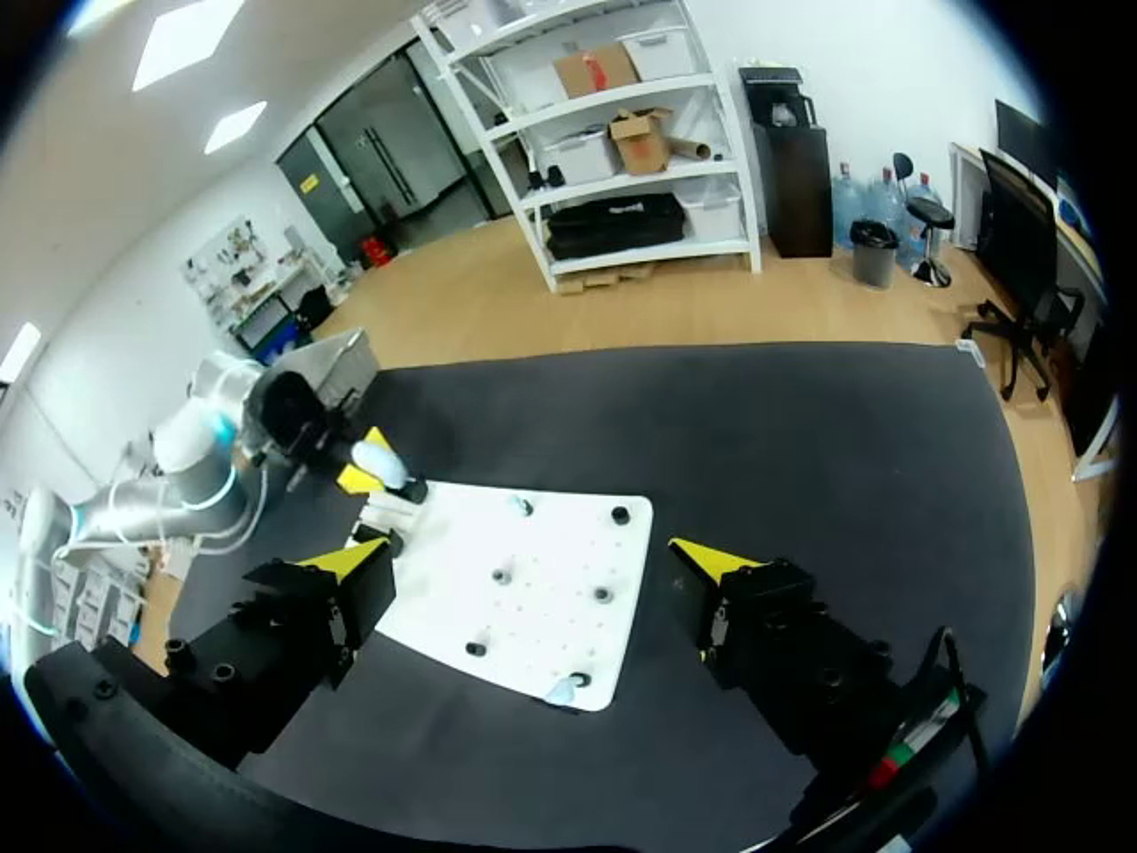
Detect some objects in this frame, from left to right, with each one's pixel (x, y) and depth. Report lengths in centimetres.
white perforated board: [526, 592]; 25.7 cm
white storage box: [585, 157]; 139.8 cm
black bag: [612, 224]; 178.5 cm
cardboard box: [644, 148]; 123.5 cm
white metal shelf: [677, 169]; 131.2 cm
white metal shelf: [688, 247]; 169.1 cm
white storage box: [713, 210]; 150.2 cm
black cabinet: [793, 160]; 115.9 cm

